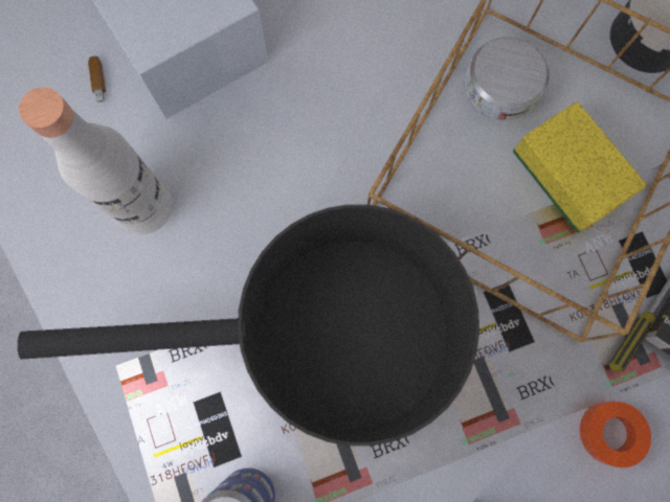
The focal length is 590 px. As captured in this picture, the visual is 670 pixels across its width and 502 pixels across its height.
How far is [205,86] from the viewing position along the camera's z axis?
63.7 centimetres

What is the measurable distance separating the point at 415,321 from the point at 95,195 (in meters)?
0.323

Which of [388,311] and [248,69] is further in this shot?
[248,69]

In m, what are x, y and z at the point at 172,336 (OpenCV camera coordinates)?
(-0.130, 0.068, 0.474)

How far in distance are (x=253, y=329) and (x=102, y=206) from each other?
17.6 centimetres

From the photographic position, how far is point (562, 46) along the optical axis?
669 mm

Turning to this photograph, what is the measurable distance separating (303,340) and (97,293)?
0.711 feet

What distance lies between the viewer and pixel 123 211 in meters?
0.543

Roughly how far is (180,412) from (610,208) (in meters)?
0.473

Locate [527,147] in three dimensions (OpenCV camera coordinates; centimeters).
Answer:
(19.9, -10.7, 61.4)

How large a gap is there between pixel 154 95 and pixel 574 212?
44.4cm

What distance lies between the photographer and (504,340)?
600 mm

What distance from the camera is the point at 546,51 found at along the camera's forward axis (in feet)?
2.212

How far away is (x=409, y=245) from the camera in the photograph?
0.569 metres

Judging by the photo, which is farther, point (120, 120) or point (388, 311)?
point (120, 120)

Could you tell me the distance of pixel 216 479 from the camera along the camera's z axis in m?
0.567

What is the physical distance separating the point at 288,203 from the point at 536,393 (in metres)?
0.319

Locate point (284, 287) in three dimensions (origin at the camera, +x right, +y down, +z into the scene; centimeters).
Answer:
(-5.2, 3.7, 60.5)

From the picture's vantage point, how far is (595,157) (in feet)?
1.981

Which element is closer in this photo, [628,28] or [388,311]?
[388,311]

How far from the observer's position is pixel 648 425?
565mm
